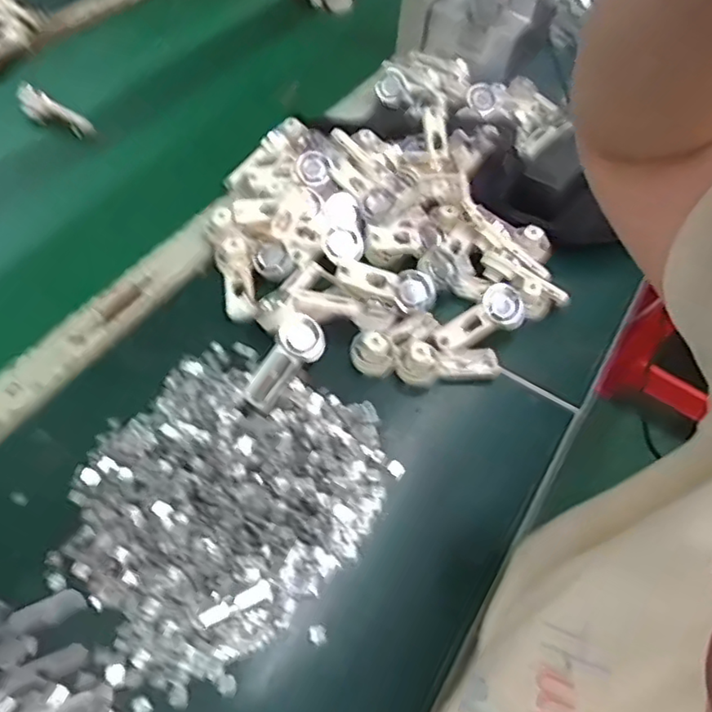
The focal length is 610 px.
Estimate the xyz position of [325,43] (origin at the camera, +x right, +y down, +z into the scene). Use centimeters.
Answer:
(-4.0, -40.8, 79.9)

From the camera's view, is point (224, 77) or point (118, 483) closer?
point (118, 483)

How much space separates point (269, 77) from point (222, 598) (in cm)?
62.9

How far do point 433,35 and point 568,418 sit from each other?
0.58m

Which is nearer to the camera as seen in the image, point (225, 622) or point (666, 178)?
point (666, 178)

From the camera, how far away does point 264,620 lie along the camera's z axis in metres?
0.44

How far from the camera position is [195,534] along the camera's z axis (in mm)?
468

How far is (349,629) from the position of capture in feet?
1.46

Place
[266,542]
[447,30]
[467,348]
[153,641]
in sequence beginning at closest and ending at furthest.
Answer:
[153,641], [266,542], [467,348], [447,30]

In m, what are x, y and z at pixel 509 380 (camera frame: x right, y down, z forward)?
(0.144, 0.023, 0.577)

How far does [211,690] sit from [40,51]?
0.67 m

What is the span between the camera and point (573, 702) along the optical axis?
0.885 feet

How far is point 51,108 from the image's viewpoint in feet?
2.12

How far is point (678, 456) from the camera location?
0.30 m

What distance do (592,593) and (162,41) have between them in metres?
0.71

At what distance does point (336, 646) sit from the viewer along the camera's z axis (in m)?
0.44

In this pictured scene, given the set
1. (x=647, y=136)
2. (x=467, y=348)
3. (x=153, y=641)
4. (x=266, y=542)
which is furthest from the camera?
(x=467, y=348)

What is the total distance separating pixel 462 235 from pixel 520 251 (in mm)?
63

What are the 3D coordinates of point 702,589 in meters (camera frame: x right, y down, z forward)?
(0.138, 0.093, 0.243)

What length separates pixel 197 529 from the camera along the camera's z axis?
1.543 feet

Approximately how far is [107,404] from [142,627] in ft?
0.60

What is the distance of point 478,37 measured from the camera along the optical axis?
2.694 feet

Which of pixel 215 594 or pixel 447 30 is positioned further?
pixel 447 30
